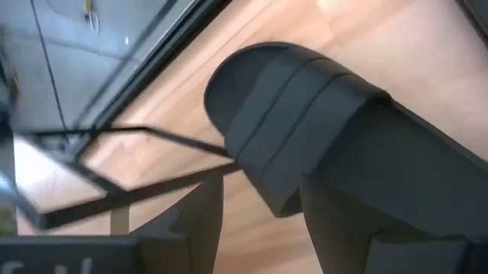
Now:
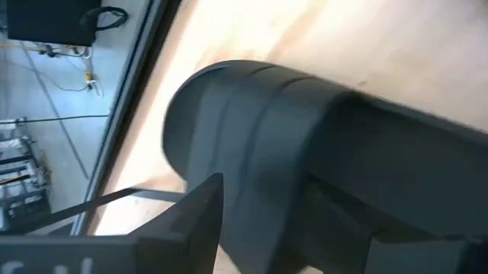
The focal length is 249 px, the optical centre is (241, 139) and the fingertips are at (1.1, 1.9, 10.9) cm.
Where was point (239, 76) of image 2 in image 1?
[298, 59]
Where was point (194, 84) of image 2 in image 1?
[255, 53]
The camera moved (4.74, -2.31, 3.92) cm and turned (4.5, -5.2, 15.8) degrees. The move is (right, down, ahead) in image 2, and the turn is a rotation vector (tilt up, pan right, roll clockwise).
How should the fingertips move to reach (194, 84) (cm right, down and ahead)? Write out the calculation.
Same point in image 1: (255, 53)
Lens distortion: small
With the camera's turn undone = (255, 53) rotated by (-4.5, 5.2, -15.8) degrees = (256, 70)
Shift in x = 256 - 194 = 62 px
Pixels from centre = 256 - 241 = 15 px
Depth = (focal length × move right - pixels from centre × move ahead) / shift = (249 × 4.74 - 15 × 3.92) / 62 = (1180.26 - 58.8) / 62 = 1121.46 / 62 = 18.1 cm
Right of the camera = (x - centre x) × depth / focal length = (194 - 241) × 18.1 / 249 = -3.4 cm
Down from the camera = (y - centre y) × depth / focal length = (84 - 139) × 18.1 / 249 = -4.0 cm
From the fingertips = (right, down, depth) - fingertips = (-3.4, -4.0, 18.1) - (1.1, 1.9, 10.9) = (-4.5, -5.9, 7.2) cm
Would the fingertips close on that exact spot? no
